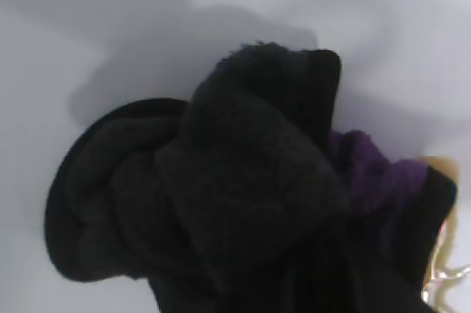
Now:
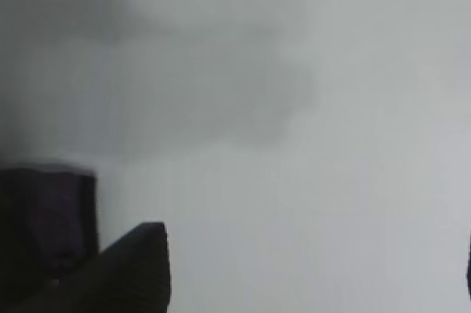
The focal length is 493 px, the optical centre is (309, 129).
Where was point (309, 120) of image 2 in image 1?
out of view
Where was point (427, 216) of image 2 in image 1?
out of view
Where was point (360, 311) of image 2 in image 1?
out of view
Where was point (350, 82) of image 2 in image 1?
out of view
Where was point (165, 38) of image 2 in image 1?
out of view
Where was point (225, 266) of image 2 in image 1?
out of view
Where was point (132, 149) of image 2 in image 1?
out of view
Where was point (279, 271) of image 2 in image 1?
out of view
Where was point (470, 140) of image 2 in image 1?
out of view
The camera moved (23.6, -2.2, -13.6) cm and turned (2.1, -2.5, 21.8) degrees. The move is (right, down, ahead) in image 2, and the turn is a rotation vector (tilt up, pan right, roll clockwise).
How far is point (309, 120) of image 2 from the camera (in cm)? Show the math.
Match in image 1: out of view, so can't triangulate
Depth by eye ~ 26.7 cm
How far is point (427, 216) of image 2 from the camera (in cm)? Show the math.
Match in image 1: out of view, so can't triangulate
Depth by eye ~ 27.5 cm
